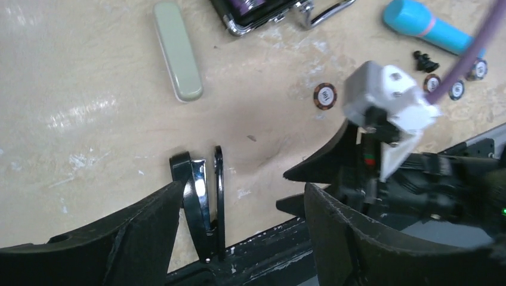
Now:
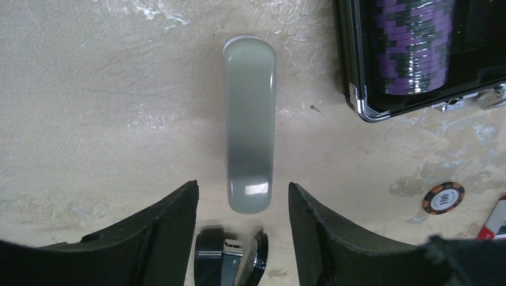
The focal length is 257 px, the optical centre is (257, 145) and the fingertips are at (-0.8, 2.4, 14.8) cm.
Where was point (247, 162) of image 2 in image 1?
[180, 63]
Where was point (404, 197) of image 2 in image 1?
[301, 100]
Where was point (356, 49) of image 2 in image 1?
out of view
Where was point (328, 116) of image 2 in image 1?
[226, 51]
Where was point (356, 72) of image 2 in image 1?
[222, 8]
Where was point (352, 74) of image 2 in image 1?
[221, 10]
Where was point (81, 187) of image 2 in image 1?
[76, 136]
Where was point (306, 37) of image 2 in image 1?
[196, 7]
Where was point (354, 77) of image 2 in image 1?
[223, 11]
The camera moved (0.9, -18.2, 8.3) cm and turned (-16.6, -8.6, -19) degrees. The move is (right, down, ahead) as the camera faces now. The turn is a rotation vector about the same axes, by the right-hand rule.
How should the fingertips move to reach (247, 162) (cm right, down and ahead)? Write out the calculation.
Match in image 1: (180, 63)
Lens distortion: small
Without the rotation = (180, 63) rotated by (16.6, 8.6, 19) degrees = (259, -44)
Shift in y = -44 − 162 = -206 px
Pixels from centre = -44 − 145 = -189 px
Depth = (focal length × move down − pixels from centre × move ahead) ÷ shift = (257 × (-18.2) − (-189) × 8.3) ÷ (-206) = (-4677.4 − (-1568.7)) ÷ (-206) = -3108.7 ÷ (-206) = 15.1 cm
Right of the camera = (x − centre x) × depth ÷ focal length = (247 − 257) × 15.1 ÷ 257 = -0.6 cm
Down from the camera = (y − centre y) × depth ÷ focal length = (162 − 145) × 15.1 ÷ 257 = 1.0 cm
Offset = (right, down, depth) − fingertips = (-0.6, 1.0, 15.1) − (-0.8, 2.4, 14.8) = (0.2, -1.4, 0.3) cm
Would closing now pinch that exact spot? maybe
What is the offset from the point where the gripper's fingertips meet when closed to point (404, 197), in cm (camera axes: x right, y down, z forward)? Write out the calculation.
Match in image 1: (301, 100)
Lens distortion: small
Without the rotation = (301, 100) rotated by (16.6, 8.6, 19) degrees = (375, 41)
Shift in y = 41 − 197 = -156 px
Pixels from centre = 41 − 145 = -104 px
Depth = (focal length × move down − pixels from centre × move ahead) ÷ shift = (257 × (-18.2) − (-104) × 8.3) ÷ (-156) = (-4677.4 − (-863.2)) ÷ (-156) = -3814.2 ÷ (-156) = 24.4 cm
Right of the camera ≈ 14.1 cm
Down from the camera ≈ 5.0 cm
Offset = (right, down, depth) − fingertips = (14.1, 5.0, 24.4) − (-0.8, 2.4, 14.8) = (14.9, 2.6, 9.6) cm
Would closing now pinch that exact spot? no
